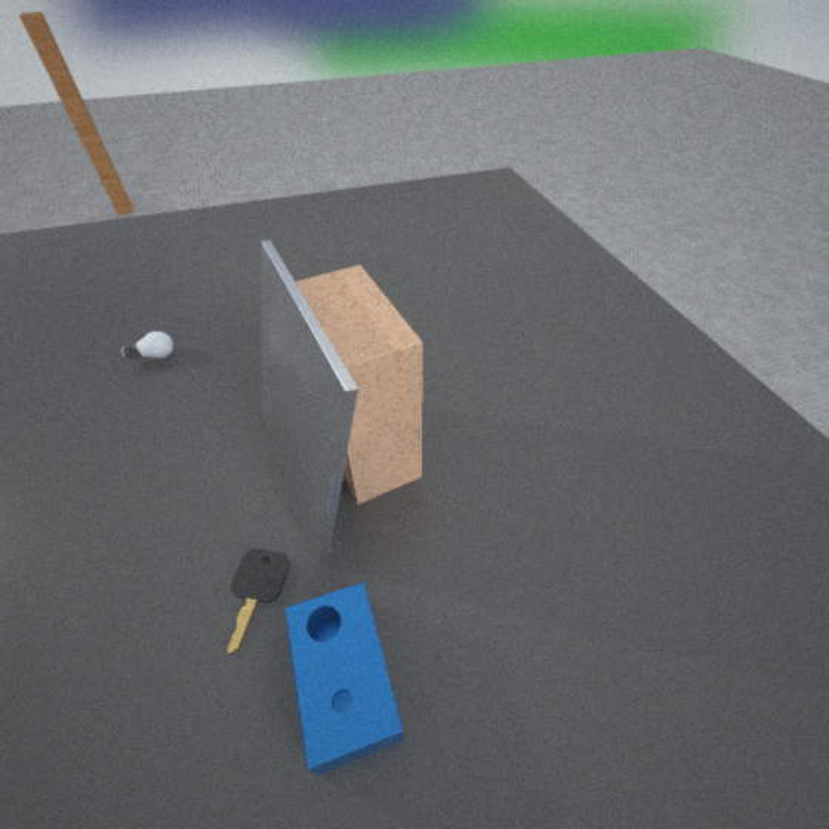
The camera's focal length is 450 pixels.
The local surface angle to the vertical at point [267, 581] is 90°.
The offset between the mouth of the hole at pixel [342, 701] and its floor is 0.5 centimeters.
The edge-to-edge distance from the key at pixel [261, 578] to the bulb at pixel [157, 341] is 19.8 centimeters.
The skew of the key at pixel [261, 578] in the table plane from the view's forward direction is 10°.
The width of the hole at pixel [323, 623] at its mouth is 1.6 centimeters.
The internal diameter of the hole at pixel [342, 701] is 0.9 centimeters.
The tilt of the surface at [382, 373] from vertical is 0°.
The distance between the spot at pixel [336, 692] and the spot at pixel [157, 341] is 29.8 centimeters.
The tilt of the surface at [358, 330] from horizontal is 0°.
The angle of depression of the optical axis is 48°.
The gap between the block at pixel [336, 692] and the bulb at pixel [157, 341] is 24.9 centimeters.
